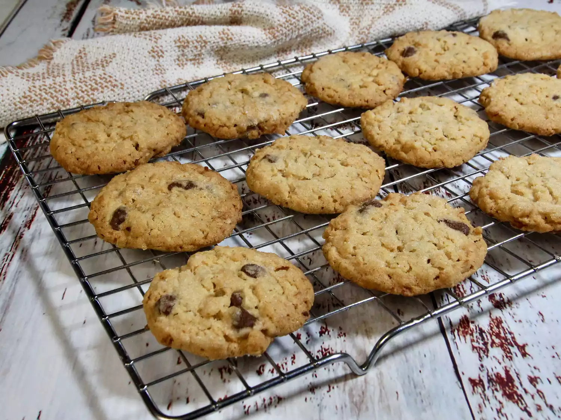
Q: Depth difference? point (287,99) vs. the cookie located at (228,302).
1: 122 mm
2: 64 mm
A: 1
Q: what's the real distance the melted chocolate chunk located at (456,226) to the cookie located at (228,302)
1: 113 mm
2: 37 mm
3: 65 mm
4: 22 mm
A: 1
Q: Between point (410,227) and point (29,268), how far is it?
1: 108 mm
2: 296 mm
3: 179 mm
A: 3
